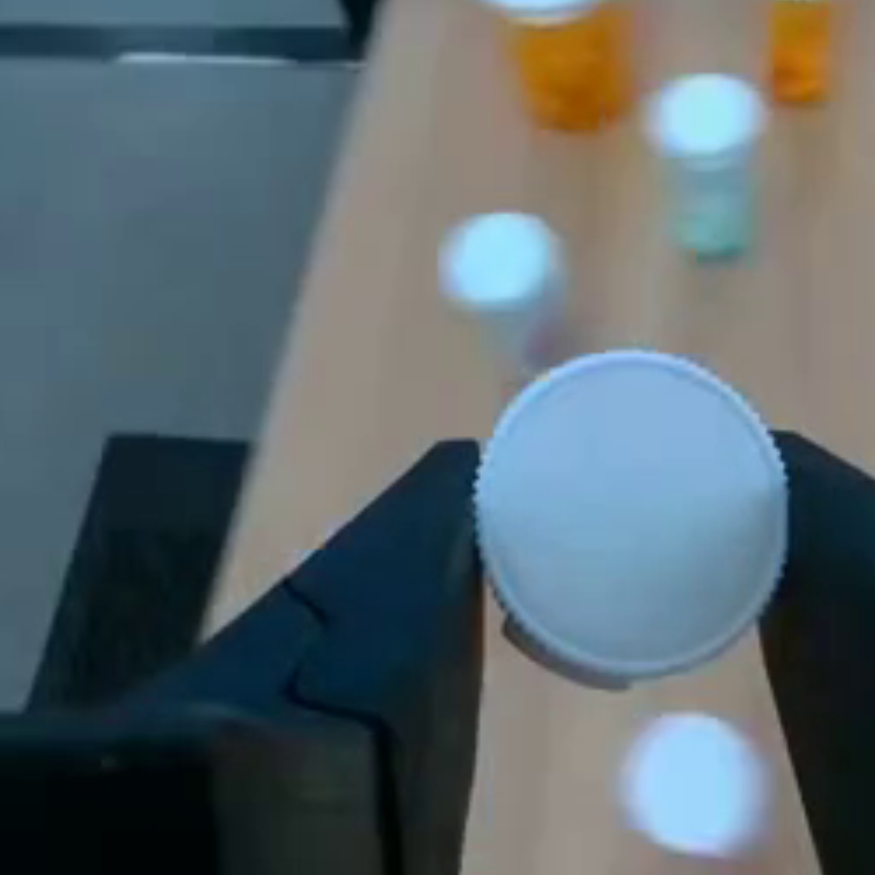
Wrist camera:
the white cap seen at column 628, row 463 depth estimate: 9 cm
